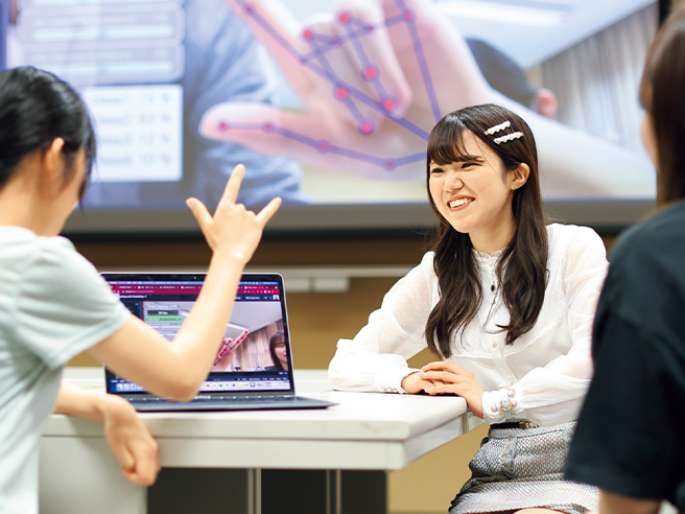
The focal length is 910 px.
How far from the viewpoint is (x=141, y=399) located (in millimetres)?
1375

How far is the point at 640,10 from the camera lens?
3.03 m

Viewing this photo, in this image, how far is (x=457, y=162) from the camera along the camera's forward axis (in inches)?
72.6

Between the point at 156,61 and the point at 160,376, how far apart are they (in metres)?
2.39

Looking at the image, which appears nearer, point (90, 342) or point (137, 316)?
point (90, 342)

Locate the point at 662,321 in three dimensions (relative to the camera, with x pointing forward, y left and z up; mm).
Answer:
(852, -303, -61)

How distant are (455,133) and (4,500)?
1137 mm

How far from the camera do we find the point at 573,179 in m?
3.08

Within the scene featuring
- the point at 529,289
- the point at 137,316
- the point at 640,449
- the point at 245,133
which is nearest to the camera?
the point at 640,449

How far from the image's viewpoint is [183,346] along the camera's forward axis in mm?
1174

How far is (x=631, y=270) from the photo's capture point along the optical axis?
88 centimetres

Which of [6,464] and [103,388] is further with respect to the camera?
[103,388]

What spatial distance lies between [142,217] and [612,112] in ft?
5.63

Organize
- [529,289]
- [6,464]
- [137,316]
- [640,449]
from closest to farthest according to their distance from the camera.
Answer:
[640,449] → [6,464] → [137,316] → [529,289]

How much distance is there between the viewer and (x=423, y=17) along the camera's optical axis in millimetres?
3183

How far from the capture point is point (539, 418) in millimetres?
1645

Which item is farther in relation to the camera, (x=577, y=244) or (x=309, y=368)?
(x=309, y=368)

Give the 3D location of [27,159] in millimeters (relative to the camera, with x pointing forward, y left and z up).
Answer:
(1139, 387, 120)

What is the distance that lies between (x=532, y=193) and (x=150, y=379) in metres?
0.99

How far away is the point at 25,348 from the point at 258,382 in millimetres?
449

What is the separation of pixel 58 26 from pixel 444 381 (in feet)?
7.83

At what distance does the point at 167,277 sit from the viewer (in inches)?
58.2

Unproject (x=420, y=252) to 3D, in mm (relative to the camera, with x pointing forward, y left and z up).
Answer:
(3223, -276, 17)
